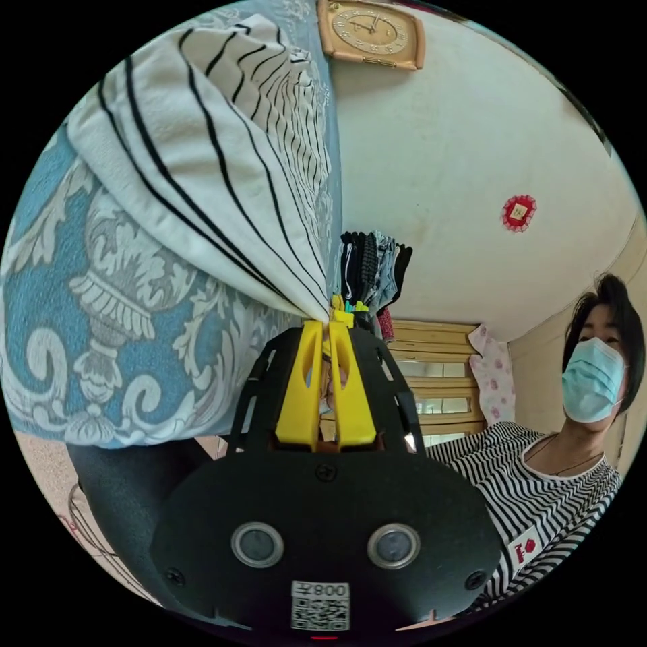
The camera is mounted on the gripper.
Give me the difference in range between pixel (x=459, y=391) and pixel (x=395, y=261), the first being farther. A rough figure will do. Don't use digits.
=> Seventy-six centimetres.
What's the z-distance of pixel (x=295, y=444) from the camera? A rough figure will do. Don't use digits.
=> Six centimetres.
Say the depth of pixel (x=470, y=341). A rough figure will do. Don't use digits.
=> One hundred eighty-two centimetres.
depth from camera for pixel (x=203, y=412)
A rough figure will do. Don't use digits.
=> Ten centimetres.
